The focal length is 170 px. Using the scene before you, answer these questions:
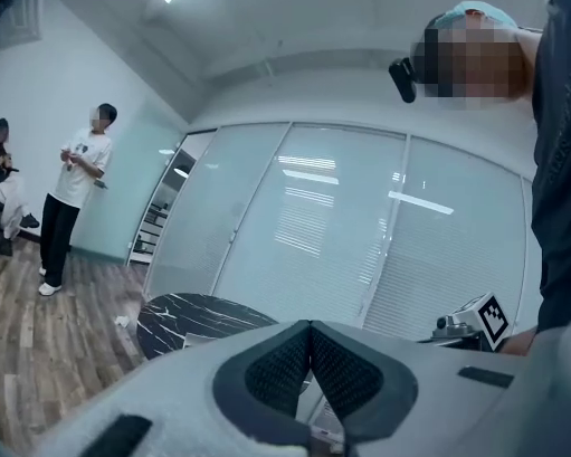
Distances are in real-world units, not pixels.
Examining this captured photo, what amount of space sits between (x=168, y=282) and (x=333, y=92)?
2.66 metres

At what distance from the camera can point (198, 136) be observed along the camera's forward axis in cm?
243.0

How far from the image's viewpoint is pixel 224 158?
1779 mm

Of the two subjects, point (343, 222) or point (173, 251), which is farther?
point (173, 251)

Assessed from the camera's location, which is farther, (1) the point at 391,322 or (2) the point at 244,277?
(2) the point at 244,277

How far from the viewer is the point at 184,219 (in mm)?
1706

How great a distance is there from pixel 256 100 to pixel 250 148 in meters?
0.97

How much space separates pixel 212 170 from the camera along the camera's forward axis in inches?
70.20

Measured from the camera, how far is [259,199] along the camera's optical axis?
1389 millimetres

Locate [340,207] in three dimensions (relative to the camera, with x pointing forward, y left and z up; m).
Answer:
(1.109, -0.371, 0.149)

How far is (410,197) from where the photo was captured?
937mm

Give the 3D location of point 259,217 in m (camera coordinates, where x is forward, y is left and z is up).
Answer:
(1.331, 0.202, 0.088)

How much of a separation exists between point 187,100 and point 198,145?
848 millimetres

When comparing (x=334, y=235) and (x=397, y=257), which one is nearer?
(x=397, y=257)

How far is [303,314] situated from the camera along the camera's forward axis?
3.201 ft

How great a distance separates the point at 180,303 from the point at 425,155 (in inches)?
72.12

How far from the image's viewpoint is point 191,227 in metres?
1.62

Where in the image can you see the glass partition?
[317, 177]
